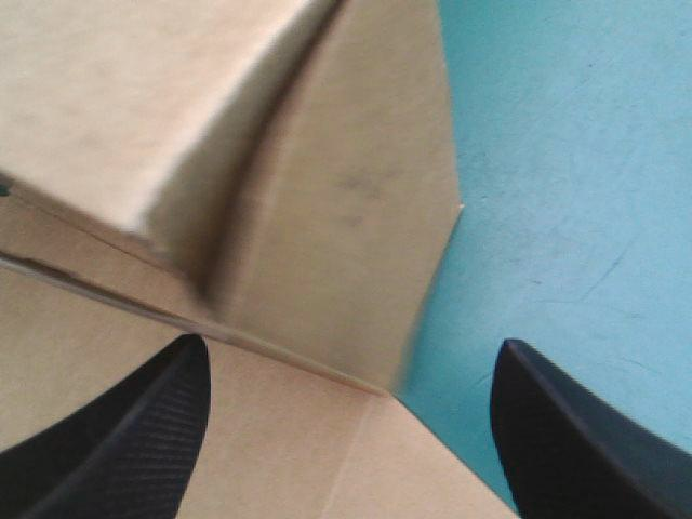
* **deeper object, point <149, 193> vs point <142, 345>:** Point <142, 345>.
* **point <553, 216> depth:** 272 millimetres.
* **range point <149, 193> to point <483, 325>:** 220 millimetres.
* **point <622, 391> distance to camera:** 244 millimetres.
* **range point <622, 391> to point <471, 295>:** 78 millimetres.
